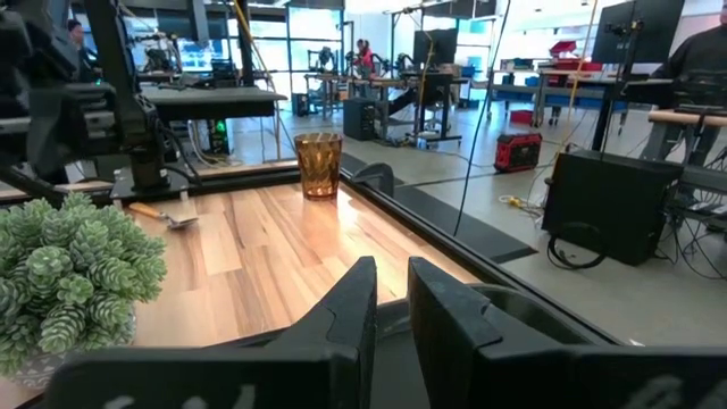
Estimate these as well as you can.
1. How far is the spot at pixel 350,65 from me, looking through this camera? I need it in cm.
488
2. If you stretched a string from the spot at pixel 350,65 straight to the spot at pixel 411,133, how long would it be? I need it in cm.
123
3. How far would I have to move to get from the spot at pixel 511,333 to the spot at pixel 337,160 in a straight line? I need it in cm.
64
